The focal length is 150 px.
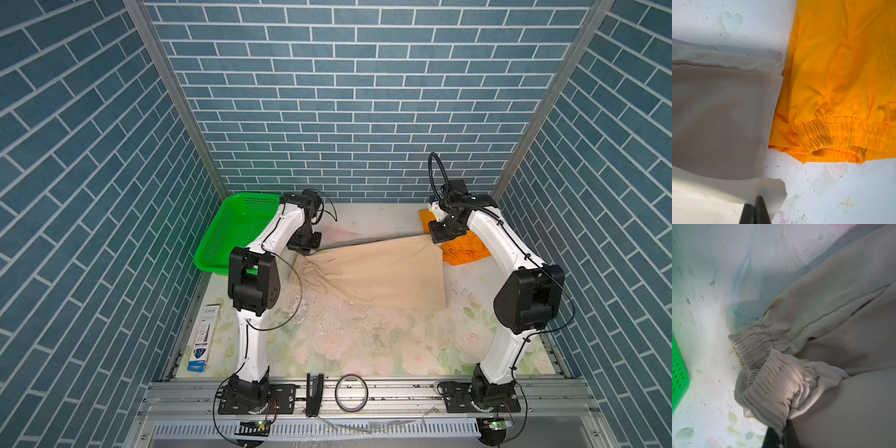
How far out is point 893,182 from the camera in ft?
1.030

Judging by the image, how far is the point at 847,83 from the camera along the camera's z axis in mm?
219

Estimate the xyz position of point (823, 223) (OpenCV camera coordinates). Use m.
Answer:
(0.068, 0.192, 0.283)

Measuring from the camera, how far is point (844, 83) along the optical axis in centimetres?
21.9

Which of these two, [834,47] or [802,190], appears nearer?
[834,47]

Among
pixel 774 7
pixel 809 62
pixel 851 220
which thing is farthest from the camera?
pixel 851 220

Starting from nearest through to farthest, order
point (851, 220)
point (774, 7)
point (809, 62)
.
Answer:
1. point (809, 62)
2. point (774, 7)
3. point (851, 220)

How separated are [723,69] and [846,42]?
175mm

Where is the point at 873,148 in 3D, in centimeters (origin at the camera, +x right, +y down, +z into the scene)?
(13.0, 5.3, 25.6)

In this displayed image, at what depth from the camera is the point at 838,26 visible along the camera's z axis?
225 millimetres

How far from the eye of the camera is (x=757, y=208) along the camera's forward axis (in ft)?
0.253

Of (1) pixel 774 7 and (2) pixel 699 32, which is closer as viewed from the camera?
(2) pixel 699 32

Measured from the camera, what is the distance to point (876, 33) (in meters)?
0.223

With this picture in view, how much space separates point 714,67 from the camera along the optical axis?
0.215m

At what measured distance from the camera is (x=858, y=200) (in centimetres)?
29.8

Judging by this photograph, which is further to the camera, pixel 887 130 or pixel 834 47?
pixel 887 130

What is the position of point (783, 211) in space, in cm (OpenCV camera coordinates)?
(-0.3, 16.8, 26.5)

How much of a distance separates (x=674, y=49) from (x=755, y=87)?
0.465 feet

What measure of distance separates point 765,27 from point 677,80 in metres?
0.163

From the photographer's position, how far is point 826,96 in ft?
0.728

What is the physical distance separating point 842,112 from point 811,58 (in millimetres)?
82

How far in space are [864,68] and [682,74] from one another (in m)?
0.258

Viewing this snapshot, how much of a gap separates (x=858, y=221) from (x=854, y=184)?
67 mm
